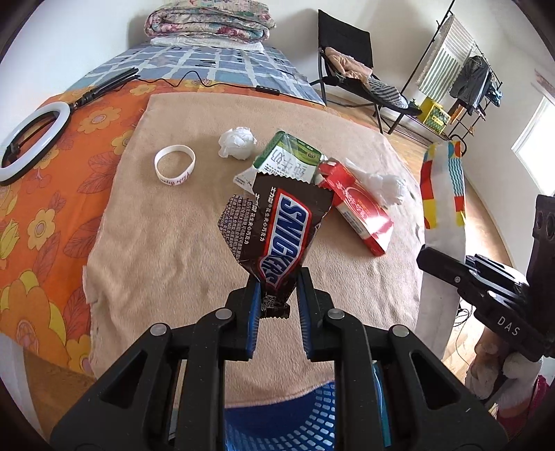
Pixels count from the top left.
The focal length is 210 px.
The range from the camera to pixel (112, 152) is 25.1 centimeters.
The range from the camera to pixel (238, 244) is 10.1 centimeters.
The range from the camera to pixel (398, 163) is 52.2 centimeters.
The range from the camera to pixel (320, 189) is 10.5 centimeters.
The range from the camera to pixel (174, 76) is 50.5 centimeters.
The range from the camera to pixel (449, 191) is 11.9 centimeters.
